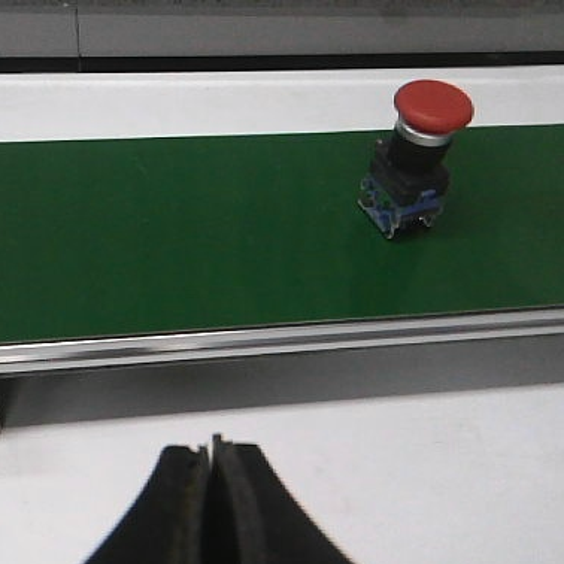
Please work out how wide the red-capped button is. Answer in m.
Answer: 0.034 m
